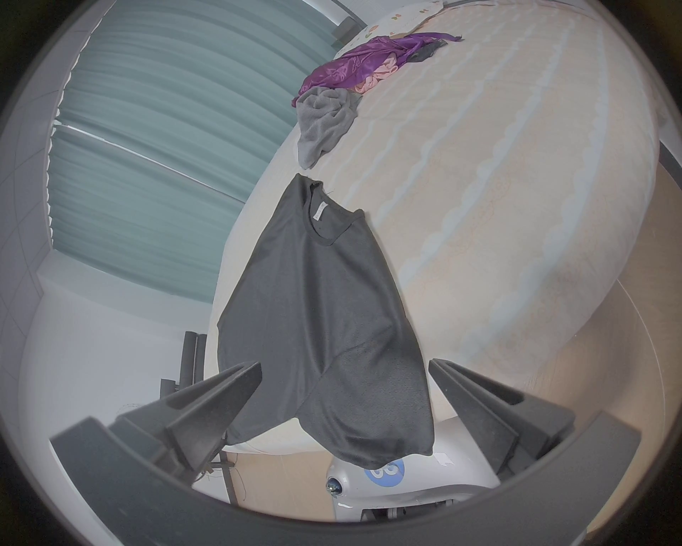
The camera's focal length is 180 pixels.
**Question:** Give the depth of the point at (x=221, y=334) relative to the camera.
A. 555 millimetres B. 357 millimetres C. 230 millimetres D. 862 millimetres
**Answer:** A

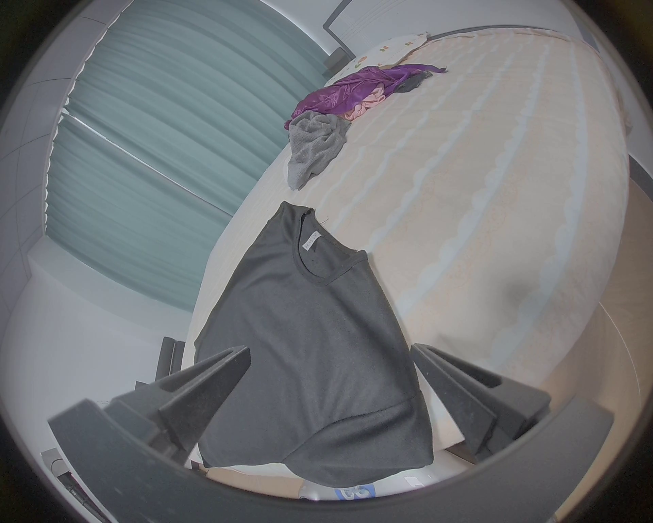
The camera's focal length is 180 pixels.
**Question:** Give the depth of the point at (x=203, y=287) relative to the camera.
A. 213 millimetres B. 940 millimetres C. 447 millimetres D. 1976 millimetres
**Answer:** B

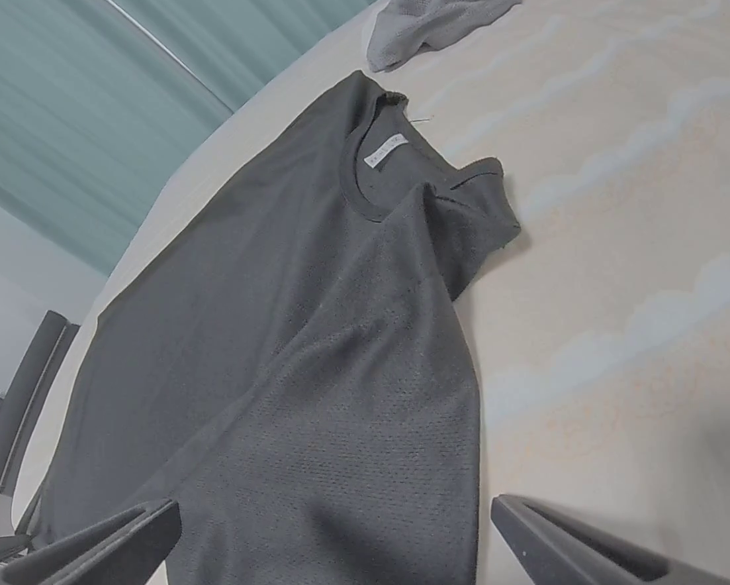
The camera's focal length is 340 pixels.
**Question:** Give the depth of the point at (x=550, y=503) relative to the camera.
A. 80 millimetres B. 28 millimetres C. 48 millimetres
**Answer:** A

